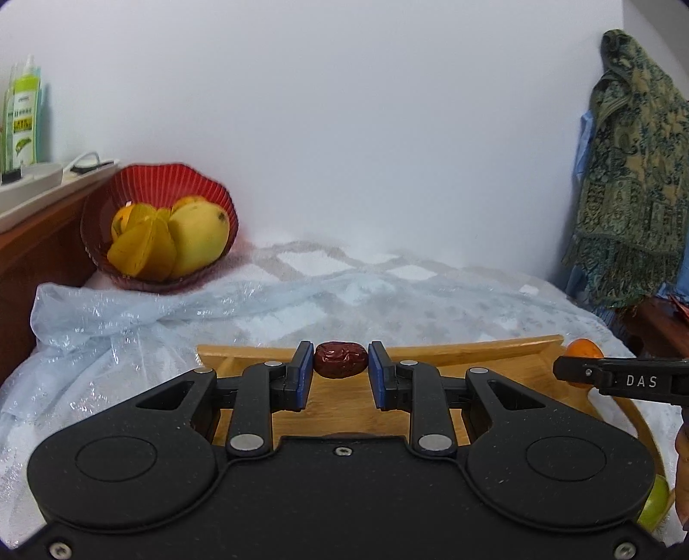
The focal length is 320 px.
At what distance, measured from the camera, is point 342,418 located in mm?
213

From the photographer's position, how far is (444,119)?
1.649ft

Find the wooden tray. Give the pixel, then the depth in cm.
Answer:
(495, 346), 28.8 cm

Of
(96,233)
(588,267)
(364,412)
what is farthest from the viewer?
(588,267)

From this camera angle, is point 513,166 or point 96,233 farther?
point 513,166

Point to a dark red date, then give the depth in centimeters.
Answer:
(339,365), 13.5 centimeters

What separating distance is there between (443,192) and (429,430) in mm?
560

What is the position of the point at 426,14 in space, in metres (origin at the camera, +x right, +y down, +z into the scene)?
(0.141, -0.440, 0.405)

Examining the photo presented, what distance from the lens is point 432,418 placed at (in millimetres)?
70

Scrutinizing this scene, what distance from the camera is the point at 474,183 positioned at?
0.565 m

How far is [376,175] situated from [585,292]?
0.514 m

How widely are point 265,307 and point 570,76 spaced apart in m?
0.747

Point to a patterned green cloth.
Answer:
(628, 181)

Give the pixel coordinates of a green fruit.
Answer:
[654,502]

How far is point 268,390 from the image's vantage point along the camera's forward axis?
0.085m

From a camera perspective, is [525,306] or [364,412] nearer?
[364,412]

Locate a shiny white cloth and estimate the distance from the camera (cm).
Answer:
(387, 293), 41.6 cm

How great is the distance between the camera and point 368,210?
565 mm

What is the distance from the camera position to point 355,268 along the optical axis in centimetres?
49.5

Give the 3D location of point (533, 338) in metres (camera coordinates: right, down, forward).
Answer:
(0.212, 0.075, 0.308)

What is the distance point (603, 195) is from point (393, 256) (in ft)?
1.686

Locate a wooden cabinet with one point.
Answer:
(26, 258)

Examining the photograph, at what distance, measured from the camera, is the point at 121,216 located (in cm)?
33.2
